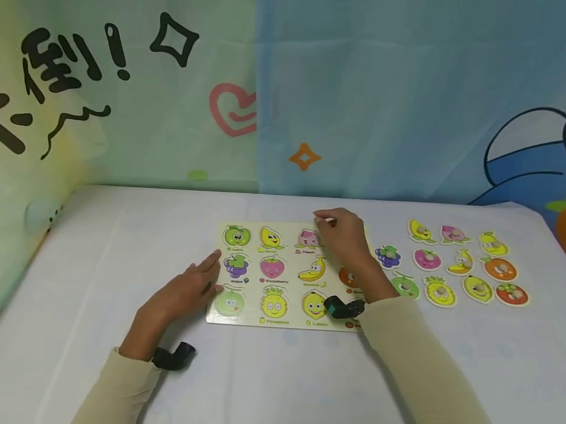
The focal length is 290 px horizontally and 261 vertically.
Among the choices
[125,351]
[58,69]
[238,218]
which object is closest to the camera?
[125,351]

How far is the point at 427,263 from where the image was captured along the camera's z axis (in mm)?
582

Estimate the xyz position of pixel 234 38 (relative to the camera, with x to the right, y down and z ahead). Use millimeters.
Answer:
(-70, -277, 415)

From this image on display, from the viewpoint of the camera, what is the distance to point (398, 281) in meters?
0.56

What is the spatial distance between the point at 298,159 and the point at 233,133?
14.4 centimetres

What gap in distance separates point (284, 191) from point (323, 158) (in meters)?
0.13

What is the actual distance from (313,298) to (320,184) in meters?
0.28

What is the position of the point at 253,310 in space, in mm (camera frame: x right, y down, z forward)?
(-51, 183, 489)

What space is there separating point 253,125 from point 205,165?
0.15 meters

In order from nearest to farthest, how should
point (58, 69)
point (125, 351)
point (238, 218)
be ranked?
point (125, 351) < point (58, 69) < point (238, 218)

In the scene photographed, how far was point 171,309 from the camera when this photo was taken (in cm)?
39.9

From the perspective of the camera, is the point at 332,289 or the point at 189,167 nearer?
the point at 332,289

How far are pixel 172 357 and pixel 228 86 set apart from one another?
0.47 metres

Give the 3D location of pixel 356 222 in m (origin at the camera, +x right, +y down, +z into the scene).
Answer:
(0.117, 0.020, 0.503)

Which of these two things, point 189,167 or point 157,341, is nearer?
point 157,341

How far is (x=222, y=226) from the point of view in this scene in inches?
23.21

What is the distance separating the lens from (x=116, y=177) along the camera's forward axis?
1.943 feet

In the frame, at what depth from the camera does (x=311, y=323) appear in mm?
486

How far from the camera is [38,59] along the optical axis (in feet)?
1.26

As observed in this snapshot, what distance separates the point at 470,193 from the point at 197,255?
0.60 metres

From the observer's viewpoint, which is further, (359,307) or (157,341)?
(359,307)

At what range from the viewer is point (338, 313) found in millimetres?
458

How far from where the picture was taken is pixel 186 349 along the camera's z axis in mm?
420
